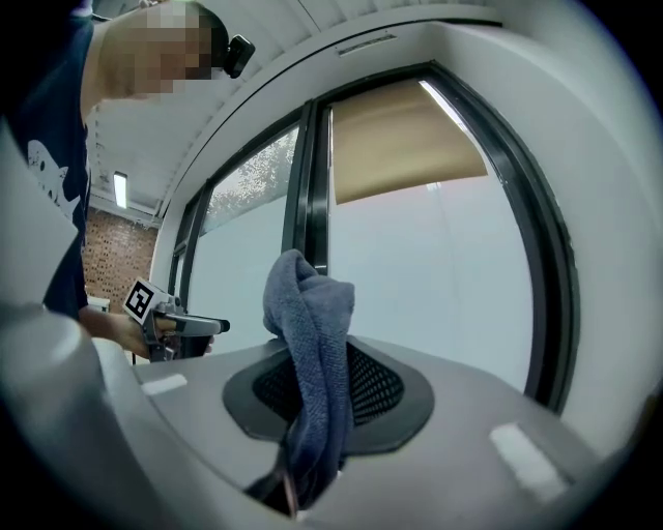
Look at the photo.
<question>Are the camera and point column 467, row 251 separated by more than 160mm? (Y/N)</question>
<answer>Y</answer>
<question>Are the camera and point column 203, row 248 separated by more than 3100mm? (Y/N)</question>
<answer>N</answer>
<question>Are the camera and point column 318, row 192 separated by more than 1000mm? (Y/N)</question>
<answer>N</answer>
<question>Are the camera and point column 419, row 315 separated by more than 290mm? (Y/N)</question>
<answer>Y</answer>
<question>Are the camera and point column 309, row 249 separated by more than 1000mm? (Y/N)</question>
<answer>N</answer>
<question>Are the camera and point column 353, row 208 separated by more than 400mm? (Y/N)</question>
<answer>Y</answer>
